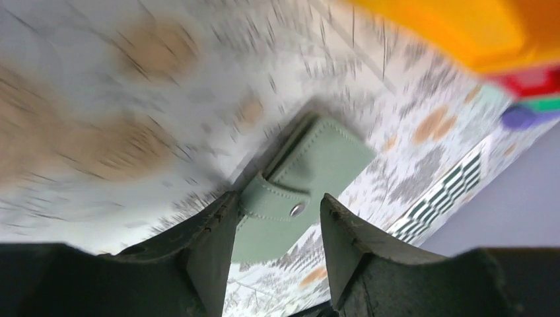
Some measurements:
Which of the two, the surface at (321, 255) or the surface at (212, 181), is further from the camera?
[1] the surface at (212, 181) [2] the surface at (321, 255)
2
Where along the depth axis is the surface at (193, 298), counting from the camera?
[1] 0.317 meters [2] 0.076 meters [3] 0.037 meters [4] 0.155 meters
2
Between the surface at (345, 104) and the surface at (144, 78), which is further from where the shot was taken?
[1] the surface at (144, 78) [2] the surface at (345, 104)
2
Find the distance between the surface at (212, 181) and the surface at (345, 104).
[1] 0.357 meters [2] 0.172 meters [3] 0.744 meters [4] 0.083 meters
4
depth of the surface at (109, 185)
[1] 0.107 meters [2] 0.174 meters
1
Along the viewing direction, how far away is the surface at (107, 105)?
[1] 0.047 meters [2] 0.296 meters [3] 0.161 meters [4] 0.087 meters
4
